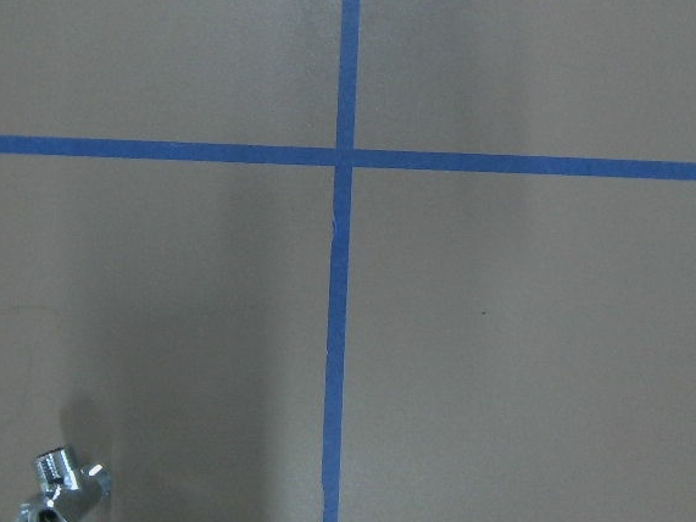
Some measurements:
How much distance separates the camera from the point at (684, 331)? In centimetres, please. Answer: Looks like 32 cm.
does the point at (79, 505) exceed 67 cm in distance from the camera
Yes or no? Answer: no
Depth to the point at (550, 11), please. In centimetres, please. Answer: Somewhere near 32 cm.
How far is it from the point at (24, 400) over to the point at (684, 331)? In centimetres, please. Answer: My estimate is 37 cm.
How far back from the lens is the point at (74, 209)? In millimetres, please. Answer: I'd estimate 313 mm.
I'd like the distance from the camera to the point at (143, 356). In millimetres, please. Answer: I'd say 313 mm.
